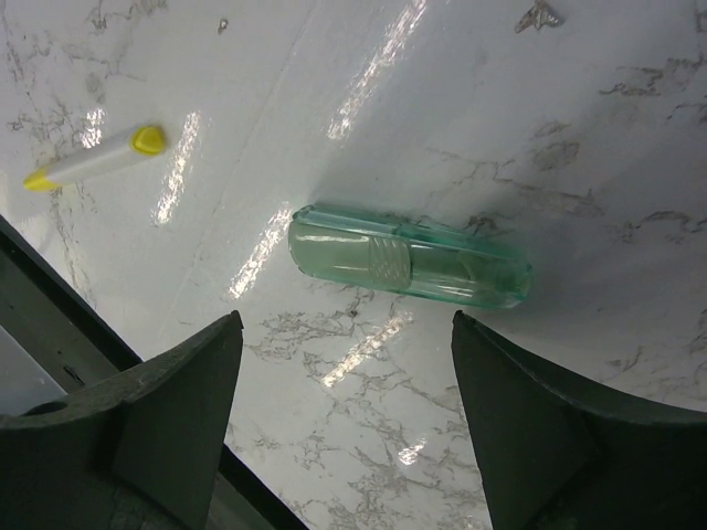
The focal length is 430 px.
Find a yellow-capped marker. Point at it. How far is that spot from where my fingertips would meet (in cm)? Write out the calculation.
Where the fingertips would meet: pixel (346, 326), depth ≈ 14.9 cm
Yellow-capped marker: pixel (138, 144), depth ≈ 18.1 cm
Forward = object depth − fingertip depth = 18.1 − 14.9 = 3.2 cm
Right of the fingertips ≈ -8.8 cm
Down from the fingertips ≈ -7.2 cm
Total distance = √(forward² + right² + down²) = √(3.2² + (-8.8)² + (-7.2)²) = 11.8 cm
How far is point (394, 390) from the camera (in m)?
0.19
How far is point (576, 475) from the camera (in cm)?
6.9
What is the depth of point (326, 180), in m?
0.16
